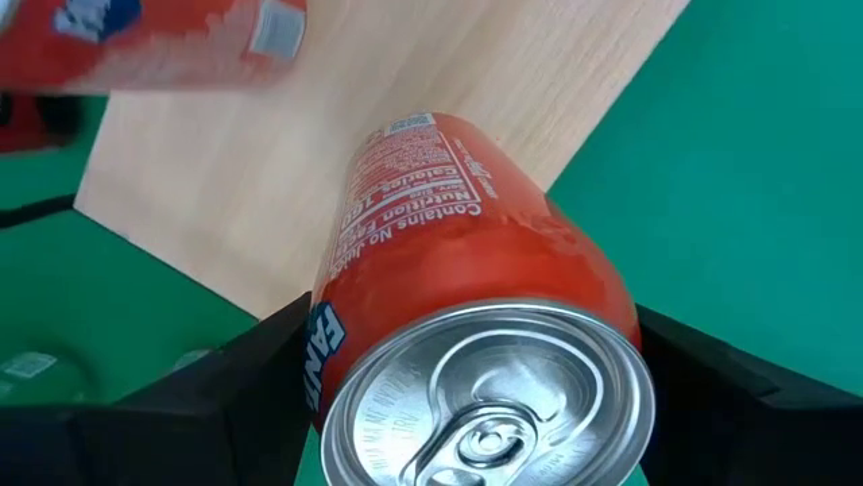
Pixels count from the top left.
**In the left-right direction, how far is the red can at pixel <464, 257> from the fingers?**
Left 5 millimetres

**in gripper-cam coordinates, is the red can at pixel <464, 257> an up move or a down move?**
Up

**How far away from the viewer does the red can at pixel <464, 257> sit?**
66 millimetres

